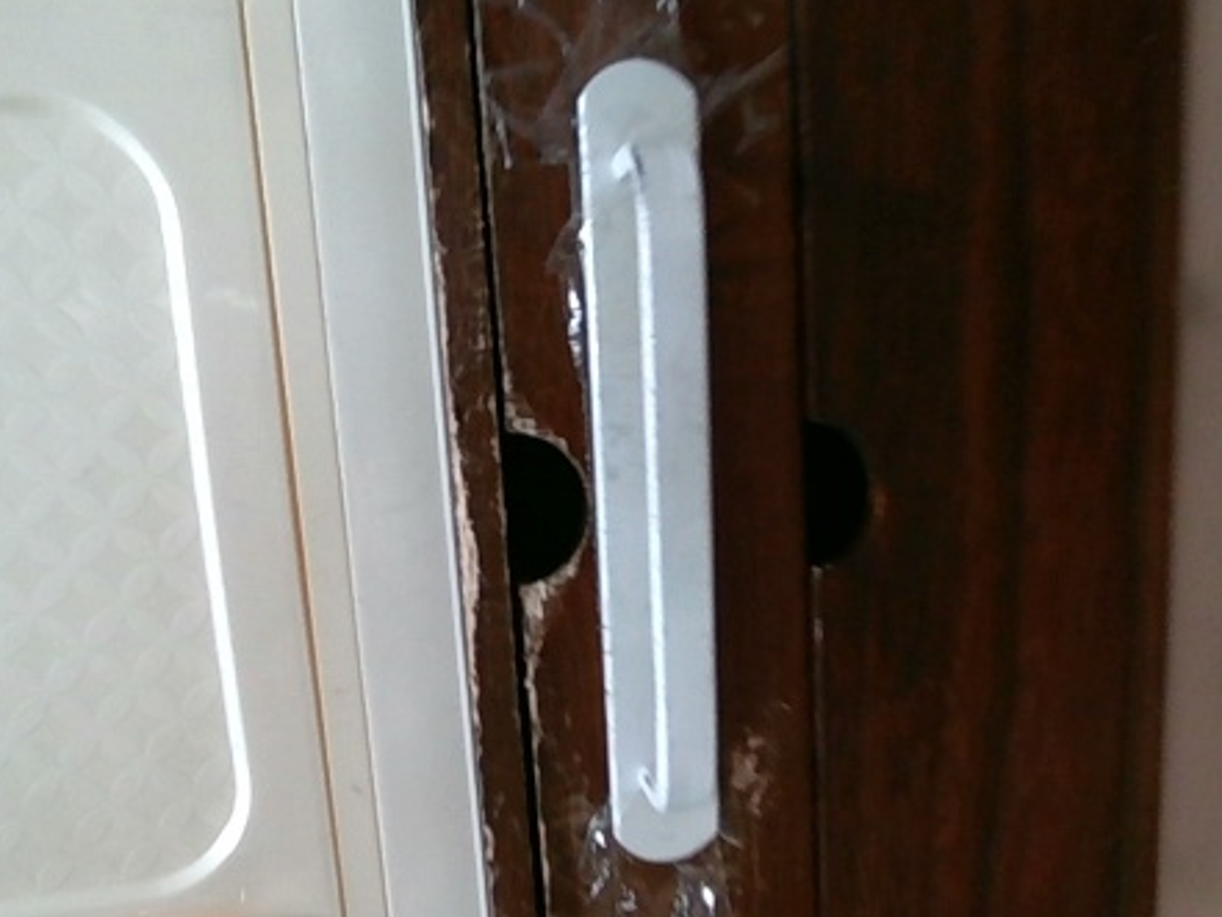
wondering how long the white bar handle is
Answer:
21.1 centimeters.
please estimate depth for the white bar handle
Answer:
27.1 centimeters.
Quick check: width of the white bar handle?
Answer:
3.0 centimeters.
